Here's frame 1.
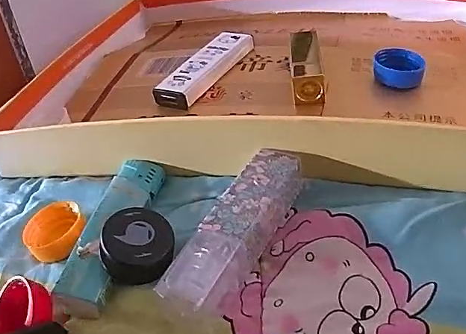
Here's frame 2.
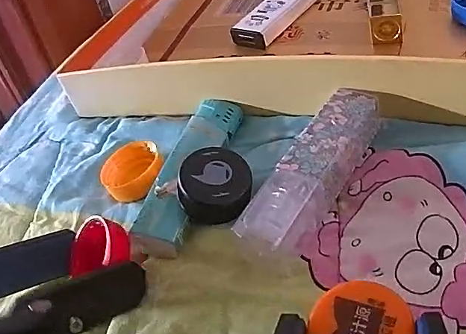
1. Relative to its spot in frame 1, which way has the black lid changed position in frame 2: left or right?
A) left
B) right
B
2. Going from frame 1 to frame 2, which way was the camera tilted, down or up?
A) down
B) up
A
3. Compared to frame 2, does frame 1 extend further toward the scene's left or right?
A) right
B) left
A
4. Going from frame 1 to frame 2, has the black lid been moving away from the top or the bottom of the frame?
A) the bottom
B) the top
A
